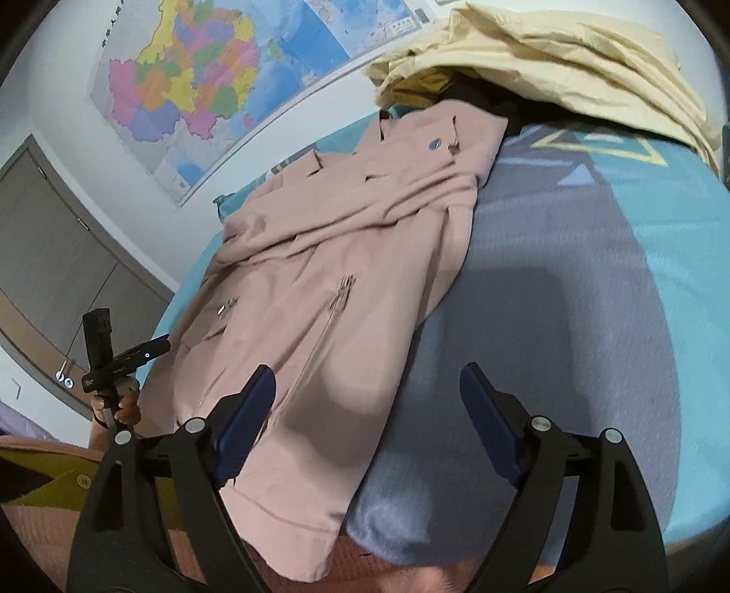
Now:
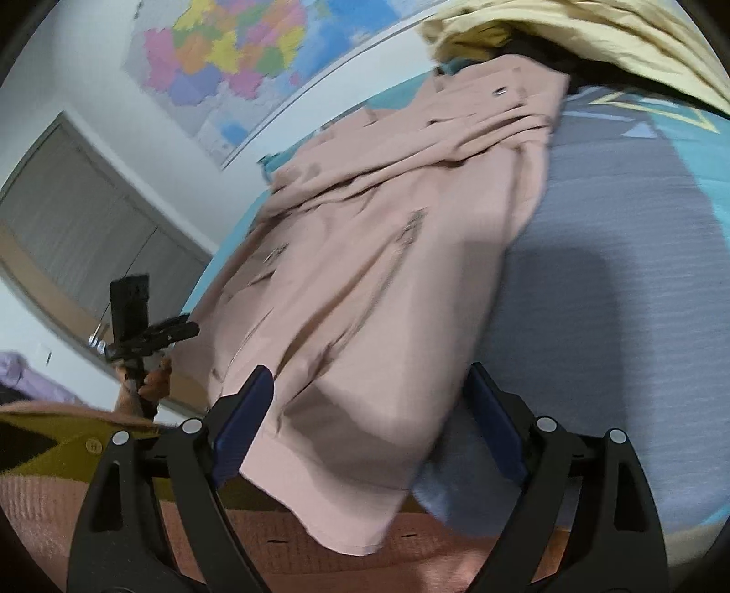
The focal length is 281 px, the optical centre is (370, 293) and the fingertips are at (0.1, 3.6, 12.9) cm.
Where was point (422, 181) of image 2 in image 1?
[356, 244]
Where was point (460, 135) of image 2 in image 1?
[391, 198]
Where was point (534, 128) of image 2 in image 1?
[462, 188]
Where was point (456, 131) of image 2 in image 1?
[388, 193]
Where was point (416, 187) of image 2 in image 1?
[349, 251]
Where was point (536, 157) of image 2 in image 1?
[460, 222]
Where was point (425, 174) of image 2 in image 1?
[359, 236]
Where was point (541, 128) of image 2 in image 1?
[469, 188]
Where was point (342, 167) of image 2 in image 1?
[284, 225]
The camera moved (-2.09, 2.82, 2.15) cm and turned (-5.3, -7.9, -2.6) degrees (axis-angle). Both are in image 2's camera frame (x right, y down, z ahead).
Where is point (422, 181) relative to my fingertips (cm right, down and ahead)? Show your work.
In image 1: (356, 244)
Lens distortion: too large to triangulate
Depth ≈ 21.4 cm
Right of the camera ≈ 4.3 cm
Down from the camera ≈ -9.1 cm
From the fingertips = (right, down, depth) - fingertips = (4.3, -9.1, 21.4) - (0.1, 3.6, 12.9) = (4.2, -12.7, 8.5) cm
Is that point where the fingertips would close? no
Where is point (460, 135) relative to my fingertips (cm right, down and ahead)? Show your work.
In image 1: (391, 198)
Lens distortion: too large to triangulate
Depth ≈ 19.6 cm
Right of the camera ≈ 7.4 cm
Down from the camera ≈ -13.0 cm
From the fingertips = (right, down, depth) - fingertips = (7.4, -13.0, 19.6) - (0.1, 3.6, 12.9) = (7.3, -16.6, 6.7) cm
Is that point where the fingertips would close? no
